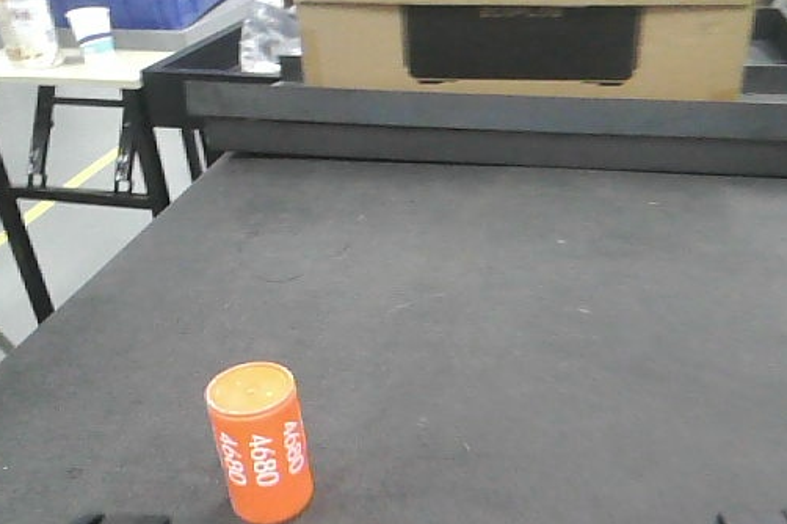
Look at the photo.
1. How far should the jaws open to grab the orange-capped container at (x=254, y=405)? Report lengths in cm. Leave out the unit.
4.7
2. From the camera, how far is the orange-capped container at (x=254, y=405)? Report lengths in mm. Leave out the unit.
398
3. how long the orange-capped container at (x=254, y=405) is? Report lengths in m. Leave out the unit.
0.090
